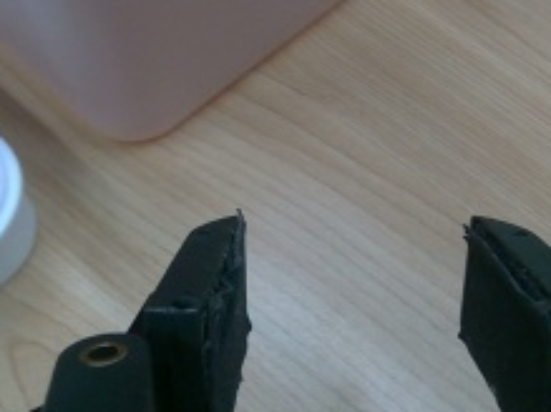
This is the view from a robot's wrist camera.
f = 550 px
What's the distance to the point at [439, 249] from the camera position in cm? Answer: 18.0
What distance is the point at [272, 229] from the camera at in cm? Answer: 18.3
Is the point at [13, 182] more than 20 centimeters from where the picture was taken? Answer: No.
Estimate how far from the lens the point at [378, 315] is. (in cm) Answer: 16.9
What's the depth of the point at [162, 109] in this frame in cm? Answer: 18.6
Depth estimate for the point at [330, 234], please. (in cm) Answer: 18.2
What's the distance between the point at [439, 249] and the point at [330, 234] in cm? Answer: 3.7
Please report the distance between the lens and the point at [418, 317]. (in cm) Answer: 16.9
